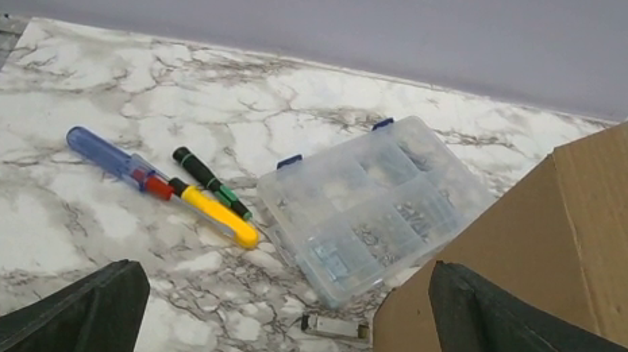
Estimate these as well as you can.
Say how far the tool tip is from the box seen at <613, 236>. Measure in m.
0.163 m.

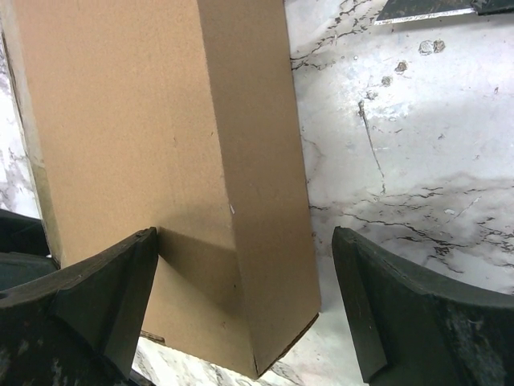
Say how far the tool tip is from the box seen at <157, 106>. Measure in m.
0.070 m.

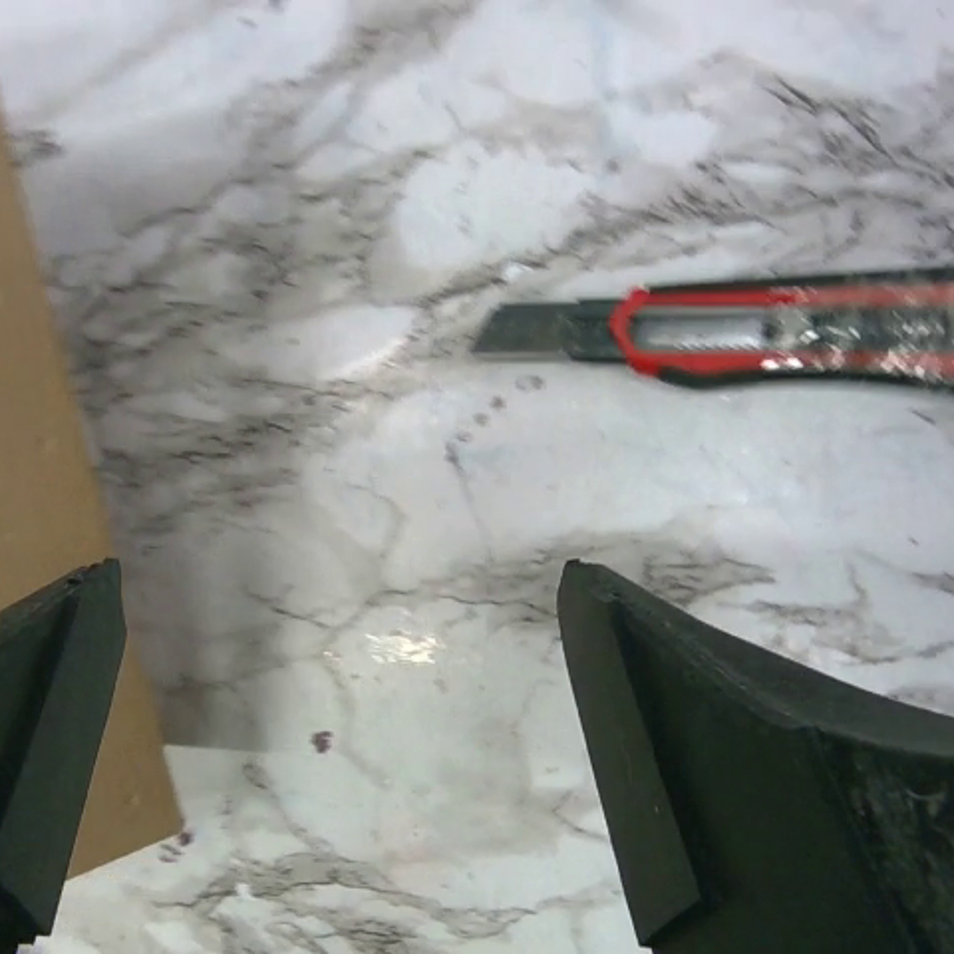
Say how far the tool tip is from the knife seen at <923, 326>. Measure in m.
0.184 m.

